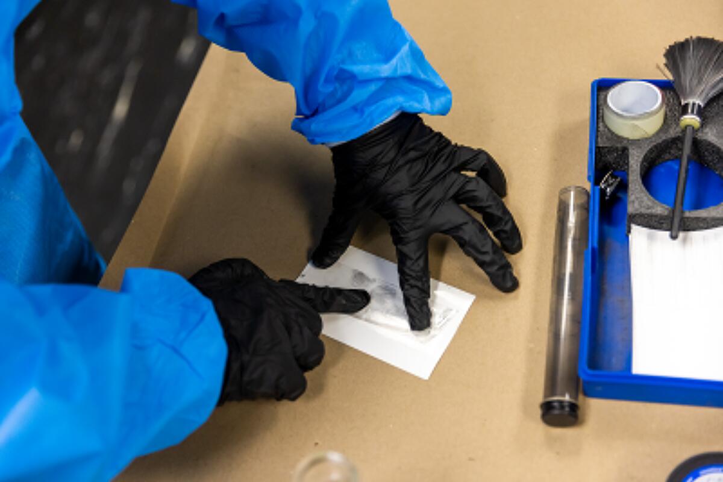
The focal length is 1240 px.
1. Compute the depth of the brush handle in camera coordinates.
Roughly 102.6 cm from the viewpoint.
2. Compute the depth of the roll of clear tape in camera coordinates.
Roughly 109.5 cm from the viewpoint.
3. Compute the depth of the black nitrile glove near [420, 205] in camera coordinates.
Roughly 108.1 cm from the viewpoint.
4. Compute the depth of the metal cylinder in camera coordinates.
Roughly 105.3 cm from the viewpoint.
